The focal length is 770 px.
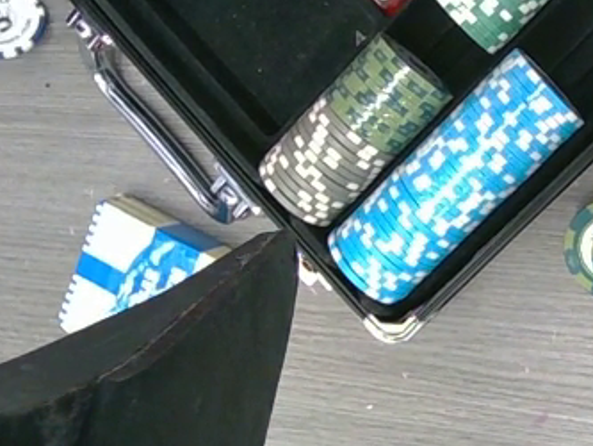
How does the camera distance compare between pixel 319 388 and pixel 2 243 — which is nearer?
pixel 319 388

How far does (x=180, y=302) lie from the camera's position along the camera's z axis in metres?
0.113

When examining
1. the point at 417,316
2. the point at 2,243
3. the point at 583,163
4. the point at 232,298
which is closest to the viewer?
the point at 232,298

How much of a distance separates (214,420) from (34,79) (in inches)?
13.77

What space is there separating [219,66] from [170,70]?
2.7 cm

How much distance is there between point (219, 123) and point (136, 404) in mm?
262

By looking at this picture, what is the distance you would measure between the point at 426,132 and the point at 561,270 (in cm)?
8.4

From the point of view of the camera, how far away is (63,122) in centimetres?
42.3

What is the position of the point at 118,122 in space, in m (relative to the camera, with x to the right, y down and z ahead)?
(-0.085, -0.051, 0.409)

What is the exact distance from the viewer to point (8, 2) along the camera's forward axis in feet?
1.404

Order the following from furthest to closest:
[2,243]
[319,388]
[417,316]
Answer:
[2,243], [319,388], [417,316]

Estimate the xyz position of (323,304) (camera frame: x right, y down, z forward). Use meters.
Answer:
(0.014, 0.038, 0.370)

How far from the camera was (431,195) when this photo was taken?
29.2cm

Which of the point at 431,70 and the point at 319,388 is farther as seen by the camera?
the point at 319,388

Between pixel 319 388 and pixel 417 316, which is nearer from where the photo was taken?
pixel 417 316

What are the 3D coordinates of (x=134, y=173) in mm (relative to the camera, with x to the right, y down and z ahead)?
(-77, -25, 407)

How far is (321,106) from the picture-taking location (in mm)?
312

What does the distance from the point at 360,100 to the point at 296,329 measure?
0.125 meters

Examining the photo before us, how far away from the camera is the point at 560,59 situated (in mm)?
299

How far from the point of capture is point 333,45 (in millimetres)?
346

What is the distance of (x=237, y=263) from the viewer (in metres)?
0.131

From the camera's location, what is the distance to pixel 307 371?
1.238 feet

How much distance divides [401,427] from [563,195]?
0.430 ft
